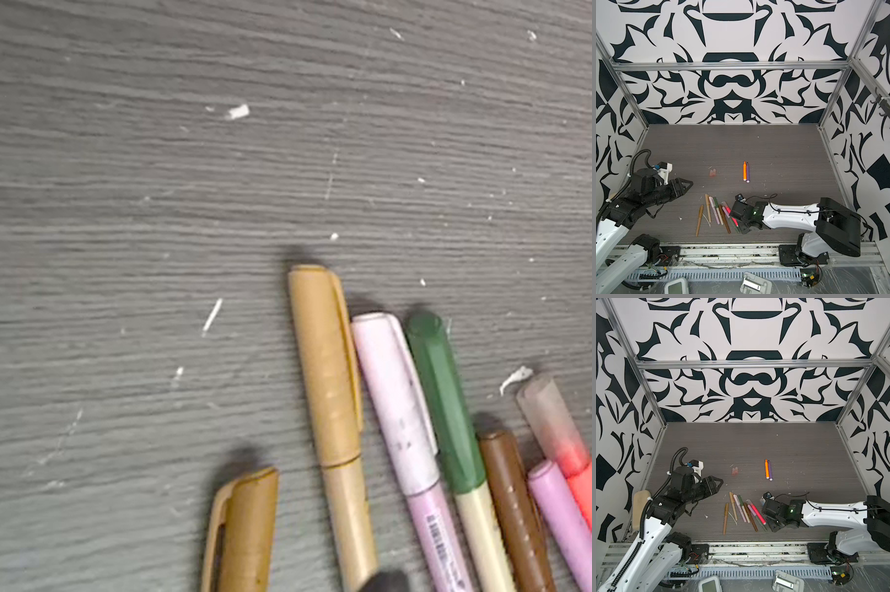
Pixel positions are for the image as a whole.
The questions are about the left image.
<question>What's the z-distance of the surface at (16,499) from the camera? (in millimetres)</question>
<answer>260mm</answer>
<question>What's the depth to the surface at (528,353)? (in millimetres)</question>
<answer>319mm</answer>
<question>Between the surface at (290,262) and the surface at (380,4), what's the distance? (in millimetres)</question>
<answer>90mm</answer>
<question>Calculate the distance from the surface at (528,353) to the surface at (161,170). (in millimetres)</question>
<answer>145mm</answer>
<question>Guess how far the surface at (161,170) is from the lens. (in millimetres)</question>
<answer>269mm</answer>
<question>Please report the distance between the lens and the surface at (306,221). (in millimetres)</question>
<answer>285mm</answer>
